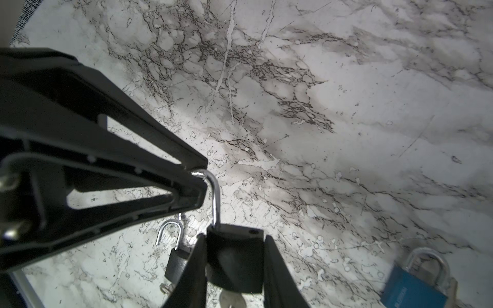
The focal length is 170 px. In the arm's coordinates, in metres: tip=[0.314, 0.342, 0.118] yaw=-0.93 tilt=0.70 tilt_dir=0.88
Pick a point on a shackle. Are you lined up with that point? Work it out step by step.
Shackle: pixel (216, 203)
Going straight down, the gripper lands at: (237, 246)
Gap right in the image ≈ -0.012 m
Gap up in the image ≈ 0.022 m
Image right, in the arm's axes = (cos(yaw), sin(yaw)) = (cos(-0.93), sin(-0.93)) = (0.598, -0.802)
Image up, in the arm's axes = (-sin(yaw), cos(yaw)) = (0.802, 0.598)
Move = gap right · image right + gap up · image up = -0.012 · (0.598, -0.802) + 0.022 · (0.802, 0.598) = (0.010, 0.023) m
New position = tip + move = (0.314, 0.342) + (0.010, 0.023) = (0.324, 0.365) m
Length of the move = √(0.010² + 0.023²) = 0.025 m
Lined up (within 0.02 m)? 0.025 ≥ 0.02, so no
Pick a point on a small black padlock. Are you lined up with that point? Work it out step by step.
Small black padlock: pixel (234, 262)
Going straight down, the gripper lands at: (237, 246)
Gap right in the image ≈ 0.000 m
Gap up in the image ≈ -0.005 m
Image right, in the arm's axes = (cos(yaw), sin(yaw)) = (cos(-0.93), sin(-0.93)) = (0.598, -0.802)
Image up, in the arm's axes = (-sin(yaw), cos(yaw)) = (0.802, 0.598)
Move = gap right · image right + gap up · image up = 0.000 · (0.598, -0.802) + (-0.005) · (0.802, 0.598) = (-0.004, -0.003) m
New position = tip + move = (0.314, 0.342) + (-0.004, -0.003) = (0.310, 0.339) m
Length of the move = √((-0.004)² + (-0.003)²) = 0.005 m
Lined up (within 0.02 m)? 0.005 < 0.02, so yes
